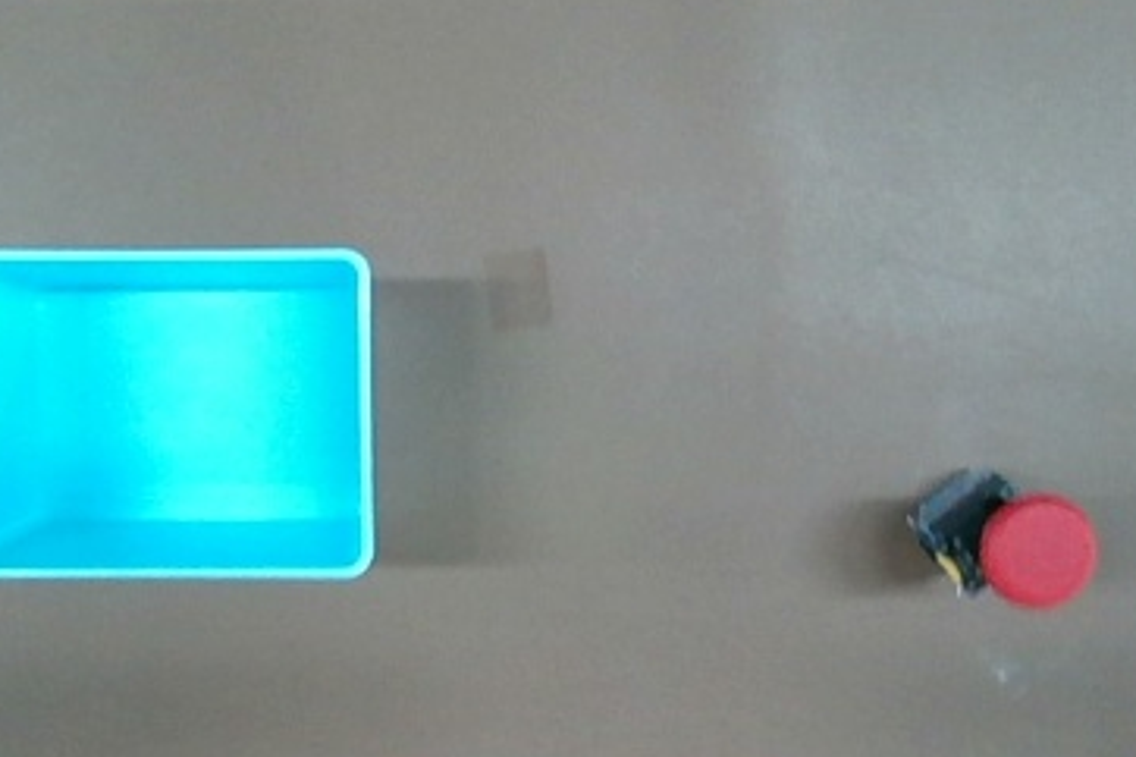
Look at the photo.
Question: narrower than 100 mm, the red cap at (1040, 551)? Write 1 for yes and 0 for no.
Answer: 1

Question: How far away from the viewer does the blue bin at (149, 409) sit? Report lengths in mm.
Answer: 472 mm.

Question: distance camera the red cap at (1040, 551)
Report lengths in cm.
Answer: 40.7 cm.

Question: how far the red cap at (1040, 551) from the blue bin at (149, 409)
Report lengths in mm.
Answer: 328 mm.

